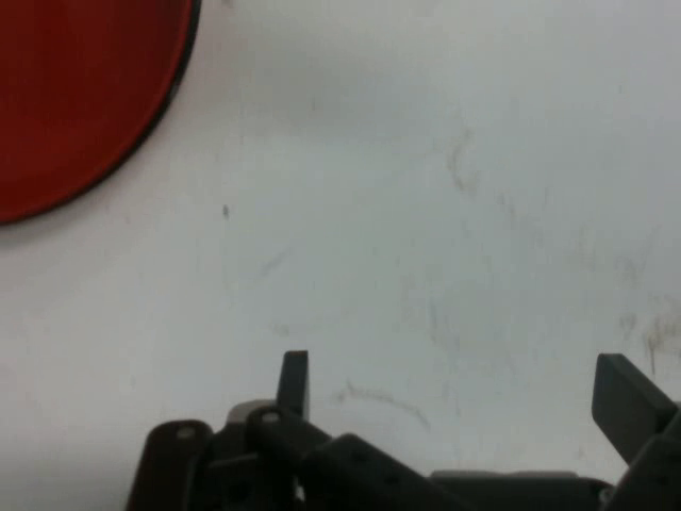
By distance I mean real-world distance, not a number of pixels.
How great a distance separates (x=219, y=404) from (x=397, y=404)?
9.7 cm

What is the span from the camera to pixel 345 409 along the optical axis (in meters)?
0.35

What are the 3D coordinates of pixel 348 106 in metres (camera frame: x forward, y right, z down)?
(0.336, 0.004, -0.077)

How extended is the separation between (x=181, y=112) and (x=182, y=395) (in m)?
0.15

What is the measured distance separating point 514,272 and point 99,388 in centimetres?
23.1

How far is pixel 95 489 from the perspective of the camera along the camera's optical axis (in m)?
0.35

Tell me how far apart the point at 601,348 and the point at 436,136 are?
14.5 cm

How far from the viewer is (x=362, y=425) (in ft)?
1.16

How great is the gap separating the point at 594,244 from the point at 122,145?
0.25 metres

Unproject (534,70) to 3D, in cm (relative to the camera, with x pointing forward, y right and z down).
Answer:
(33.7, 10.1, -9.6)

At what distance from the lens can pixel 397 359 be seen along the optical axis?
0.35 m

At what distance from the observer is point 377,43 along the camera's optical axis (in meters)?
0.34

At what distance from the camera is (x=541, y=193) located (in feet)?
1.12

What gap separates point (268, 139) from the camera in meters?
0.34

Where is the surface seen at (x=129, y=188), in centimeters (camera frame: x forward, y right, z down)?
(33.8, -11.1, -3.4)

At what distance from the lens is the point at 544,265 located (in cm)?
34.4

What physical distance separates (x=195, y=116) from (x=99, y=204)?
6.8 cm

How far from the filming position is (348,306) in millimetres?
345
